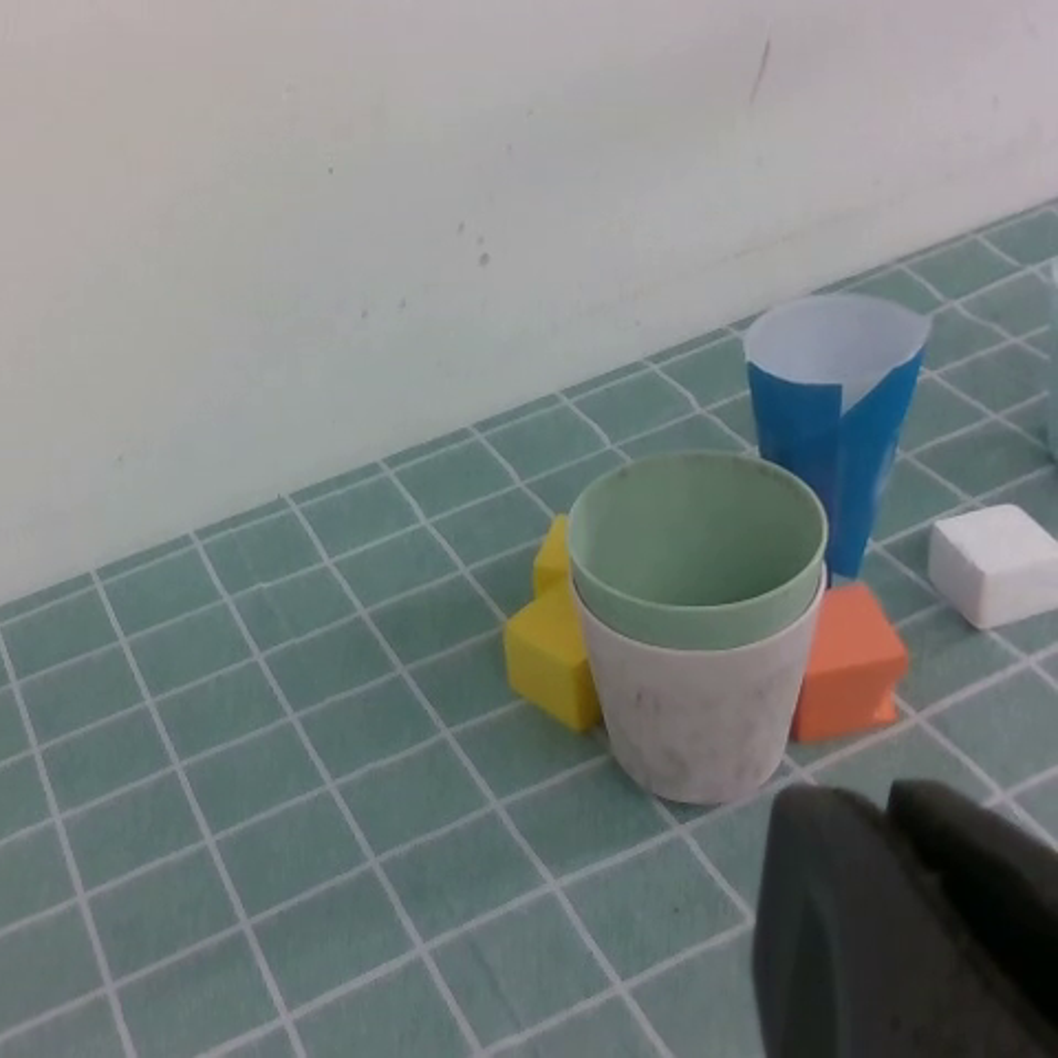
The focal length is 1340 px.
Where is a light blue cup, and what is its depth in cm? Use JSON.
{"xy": [829, 358], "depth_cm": 46.4}
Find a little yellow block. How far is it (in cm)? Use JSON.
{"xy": [545, 655], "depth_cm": 49.9}
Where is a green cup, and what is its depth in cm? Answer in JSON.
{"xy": [693, 545], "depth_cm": 46.9}
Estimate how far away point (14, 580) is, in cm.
63.9
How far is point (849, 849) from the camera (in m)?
0.10
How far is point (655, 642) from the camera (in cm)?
41.6
